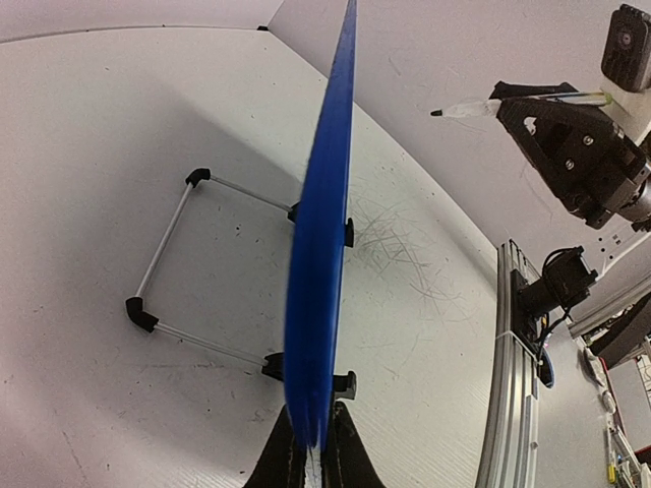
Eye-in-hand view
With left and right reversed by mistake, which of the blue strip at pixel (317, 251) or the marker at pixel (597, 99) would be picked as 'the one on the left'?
the marker
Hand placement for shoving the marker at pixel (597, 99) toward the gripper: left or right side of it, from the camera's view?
right
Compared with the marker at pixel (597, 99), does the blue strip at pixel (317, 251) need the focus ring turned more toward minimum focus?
yes
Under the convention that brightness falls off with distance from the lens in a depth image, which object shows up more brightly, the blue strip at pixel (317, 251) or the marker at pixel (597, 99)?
the blue strip
